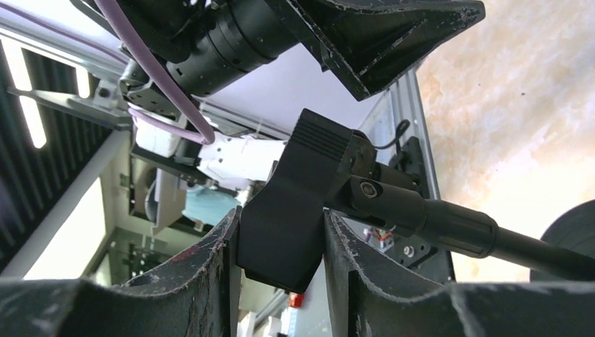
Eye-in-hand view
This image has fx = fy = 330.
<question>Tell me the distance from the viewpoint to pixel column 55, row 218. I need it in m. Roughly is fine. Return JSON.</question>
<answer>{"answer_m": 3.80}</answer>
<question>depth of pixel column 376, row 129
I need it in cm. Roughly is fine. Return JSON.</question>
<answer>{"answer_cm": 67}</answer>
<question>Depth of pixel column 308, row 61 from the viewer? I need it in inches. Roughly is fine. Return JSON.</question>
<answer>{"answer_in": 26}</answer>
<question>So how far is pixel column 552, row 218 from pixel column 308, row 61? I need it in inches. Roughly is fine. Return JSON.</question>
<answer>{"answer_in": 20}</answer>
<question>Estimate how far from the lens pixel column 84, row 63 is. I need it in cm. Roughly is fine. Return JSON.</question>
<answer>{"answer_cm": 72}</answer>
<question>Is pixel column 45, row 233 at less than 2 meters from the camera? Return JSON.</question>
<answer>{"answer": false}</answer>
